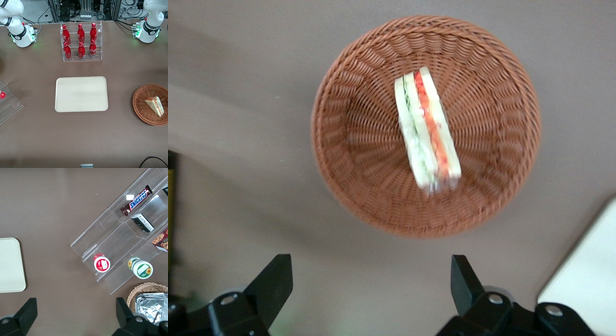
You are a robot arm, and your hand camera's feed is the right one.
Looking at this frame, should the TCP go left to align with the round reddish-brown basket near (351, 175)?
Yes.

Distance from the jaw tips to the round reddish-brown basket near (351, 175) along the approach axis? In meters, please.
The approach-axis offset between the TCP and the round reddish-brown basket near (351, 175) is 0.251 meters.

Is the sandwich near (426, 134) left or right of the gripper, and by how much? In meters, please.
The left-right offset of the sandwich near (426, 134) with respect to the end effector is 0.050 meters to the right.

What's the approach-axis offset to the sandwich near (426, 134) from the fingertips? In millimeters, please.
Ignoring sideways offset, the sandwich near (426, 134) is ahead of the fingertips along the gripper's pointing direction by 156 millimeters.

